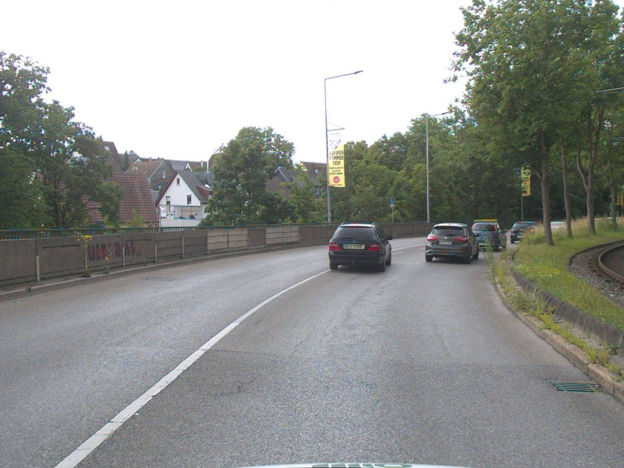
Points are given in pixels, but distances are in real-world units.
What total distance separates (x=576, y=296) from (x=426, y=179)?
5845 cm

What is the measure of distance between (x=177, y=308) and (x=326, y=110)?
105 ft

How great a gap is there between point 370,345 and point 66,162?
2344 cm

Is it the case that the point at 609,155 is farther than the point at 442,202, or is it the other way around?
the point at 442,202

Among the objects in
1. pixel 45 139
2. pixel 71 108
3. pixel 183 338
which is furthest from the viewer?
pixel 71 108

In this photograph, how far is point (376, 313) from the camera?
37.2 feet

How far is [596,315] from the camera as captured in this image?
8.50 metres

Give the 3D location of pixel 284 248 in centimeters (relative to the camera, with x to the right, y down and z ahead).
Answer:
(-135, 67, 3080)

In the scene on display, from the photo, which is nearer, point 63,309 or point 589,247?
point 63,309

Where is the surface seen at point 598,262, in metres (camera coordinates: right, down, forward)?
(10.51, 0.99, 22.81)

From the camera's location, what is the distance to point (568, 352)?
7.93m

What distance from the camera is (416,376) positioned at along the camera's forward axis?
6664mm

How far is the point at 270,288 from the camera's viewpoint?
1492 cm

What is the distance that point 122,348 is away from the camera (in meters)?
7.85

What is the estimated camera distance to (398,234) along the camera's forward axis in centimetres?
4817

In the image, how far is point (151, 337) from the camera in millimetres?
8674

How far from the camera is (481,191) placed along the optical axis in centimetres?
7808

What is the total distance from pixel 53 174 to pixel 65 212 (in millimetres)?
1789

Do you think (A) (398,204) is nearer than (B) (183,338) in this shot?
No

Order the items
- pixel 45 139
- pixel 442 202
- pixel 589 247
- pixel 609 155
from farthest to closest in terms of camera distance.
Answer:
pixel 442 202 → pixel 609 155 → pixel 589 247 → pixel 45 139

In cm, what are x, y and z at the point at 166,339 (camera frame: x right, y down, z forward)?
(-196, 135, 856)

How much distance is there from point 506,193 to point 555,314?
232ft

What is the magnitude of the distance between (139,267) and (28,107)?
29.0 feet
